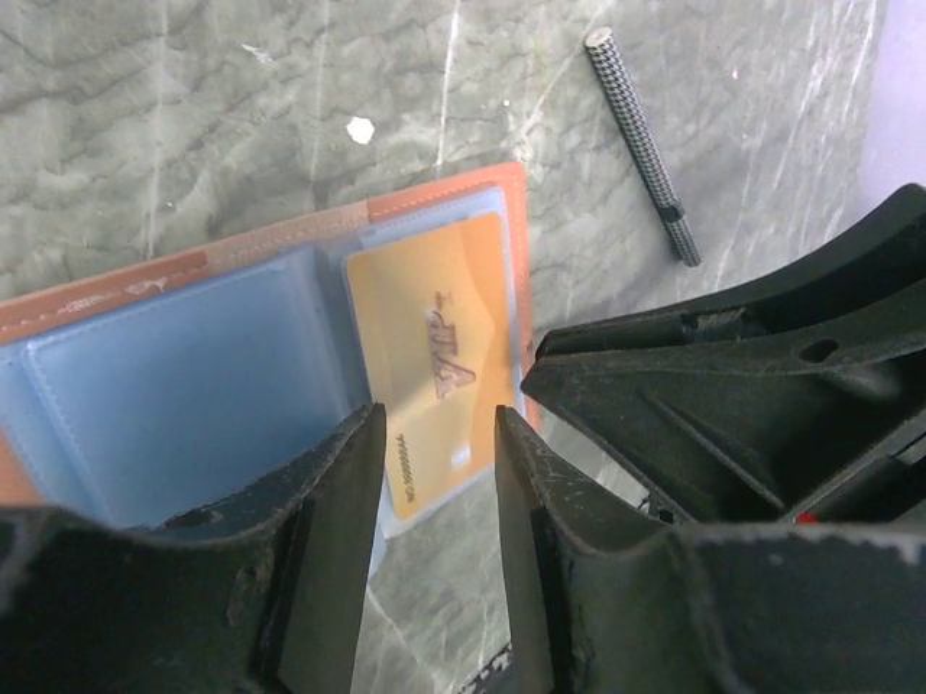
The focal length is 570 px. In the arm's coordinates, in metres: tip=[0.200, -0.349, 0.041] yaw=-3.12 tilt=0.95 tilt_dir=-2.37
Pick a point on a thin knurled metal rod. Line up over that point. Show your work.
Thin knurled metal rod: pixel (644, 145)
Where the gripper would land: (412, 400)
Offset right in the picture: about 0.120 m
Offset up in the picture: about 0.074 m
Picture right, in the arm's axes = (cos(yaw), sin(yaw)) = (cos(-3.12), sin(-3.12)) = (-1.000, -0.022)
Picture up, in the arm's axes = (-sin(yaw), cos(yaw)) = (0.022, -1.000)
Move = offset right * picture right + offset up * picture up = 0.120 * (-1.000, -0.022) + 0.074 * (0.022, -1.000) = (-0.118, -0.077) m
Target = tip + move = (0.200, -0.349) + (-0.118, -0.077) = (0.082, -0.426) m
Length of the move = sqrt((-0.118)^2 + (-0.077)^2) = 0.141 m
Lined up already (within 0.02 m)? 0.141 >= 0.02, so no
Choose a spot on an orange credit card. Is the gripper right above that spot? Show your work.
Orange credit card: pixel (436, 354)
Where the gripper would land: (412, 400)
Offset right in the picture: about 0.009 m
Offset up in the picture: about 0.012 m
Picture right, in the arm's axes = (cos(yaw), sin(yaw)) = (cos(-3.12), sin(-3.12)) = (-1.000, -0.022)
Picture up, in the arm's axes = (-sin(yaw), cos(yaw)) = (0.022, -1.000)
Move = offset right * picture right + offset up * picture up = 0.009 * (-1.000, -0.022) + 0.012 * (0.022, -1.000) = (-0.009, -0.012) m
Target = tip + move = (0.200, -0.349) + (-0.009, -0.012) = (0.191, -0.361) m
Length of the move = sqrt((-0.009)^2 + (-0.012)^2) = 0.015 m
Lined up (within 0.02 m)? 0.015 < 0.02, so yes
